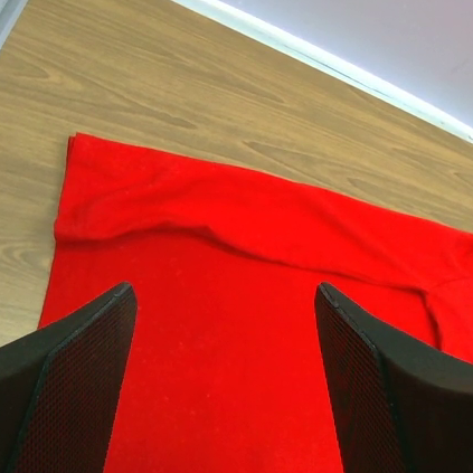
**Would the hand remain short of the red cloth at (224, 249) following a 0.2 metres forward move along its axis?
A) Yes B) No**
B

